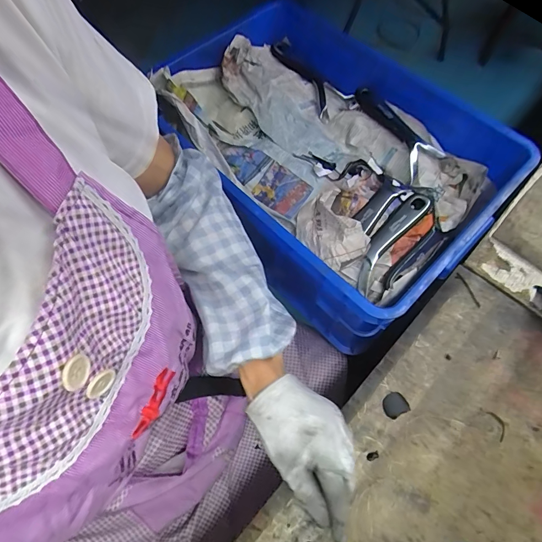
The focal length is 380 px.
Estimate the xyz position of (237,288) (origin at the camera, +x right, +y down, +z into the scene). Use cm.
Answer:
(-3.1, 1.6, 35.7)

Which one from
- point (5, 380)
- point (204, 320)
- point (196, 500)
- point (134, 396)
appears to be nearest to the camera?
point (5, 380)

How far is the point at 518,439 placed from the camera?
0.380 metres

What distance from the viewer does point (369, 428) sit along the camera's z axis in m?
0.384

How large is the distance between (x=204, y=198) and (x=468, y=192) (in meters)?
0.388

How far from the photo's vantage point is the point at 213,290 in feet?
1.205

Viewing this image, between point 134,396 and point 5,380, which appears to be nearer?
point 5,380

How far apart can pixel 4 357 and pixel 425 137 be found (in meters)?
0.590

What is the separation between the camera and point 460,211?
1.785 ft

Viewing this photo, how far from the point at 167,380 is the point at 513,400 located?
1.167 ft

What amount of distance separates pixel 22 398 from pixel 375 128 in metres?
0.594

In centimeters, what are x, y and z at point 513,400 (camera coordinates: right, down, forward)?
(25.6, 13.7, 39.7)

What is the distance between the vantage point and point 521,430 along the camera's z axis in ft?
1.259

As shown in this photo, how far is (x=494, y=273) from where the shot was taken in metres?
0.460

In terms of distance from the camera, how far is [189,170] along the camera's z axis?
37.5cm

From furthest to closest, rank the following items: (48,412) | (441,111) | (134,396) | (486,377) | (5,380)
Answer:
(441,111) → (486,377) → (134,396) → (48,412) → (5,380)

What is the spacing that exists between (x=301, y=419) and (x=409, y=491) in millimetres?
141

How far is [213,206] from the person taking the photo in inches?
15.02

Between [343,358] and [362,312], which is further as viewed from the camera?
[343,358]

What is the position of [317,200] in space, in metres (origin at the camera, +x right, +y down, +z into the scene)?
(0.065, -0.098, 0.524)

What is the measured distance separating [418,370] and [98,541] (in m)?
0.397

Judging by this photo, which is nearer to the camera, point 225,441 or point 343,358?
point 225,441

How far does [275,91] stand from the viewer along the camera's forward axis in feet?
2.014
